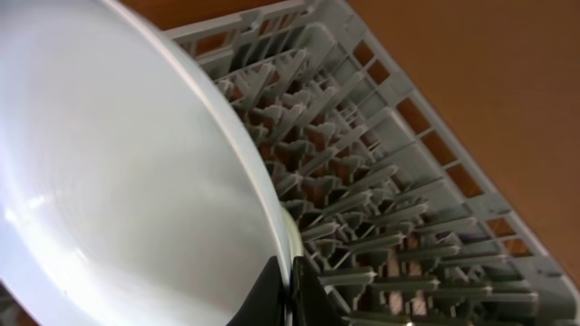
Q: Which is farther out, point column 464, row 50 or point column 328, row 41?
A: Point column 328, row 41.
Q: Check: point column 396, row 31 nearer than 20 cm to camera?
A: No.
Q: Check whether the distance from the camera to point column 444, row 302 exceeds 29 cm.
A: Yes.
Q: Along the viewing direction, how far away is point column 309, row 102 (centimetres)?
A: 40.9 cm.
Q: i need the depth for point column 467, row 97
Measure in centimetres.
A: 36.4 cm.
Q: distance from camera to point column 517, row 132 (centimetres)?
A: 34.8 cm.
